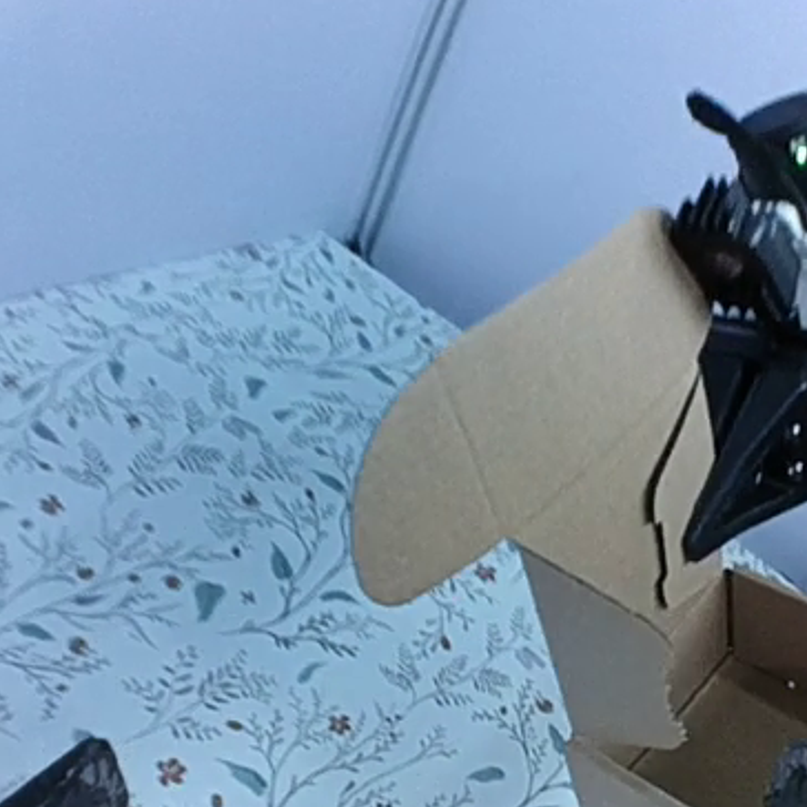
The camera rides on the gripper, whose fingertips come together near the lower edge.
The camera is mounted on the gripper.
<question>Looking at this frame, should the TCP go left to align with the box at (x=553, y=435)? Answer yes or no.</question>
<answer>no</answer>
<question>How far does the TCP still need to travel forward to reach the level of the box at (x=553, y=435)? Answer in m. Reply in plain English.</question>
<answer>Projected onto the approach axis, the distance from the fingertips to the box at (x=553, y=435) comes to 0.127 m.</answer>
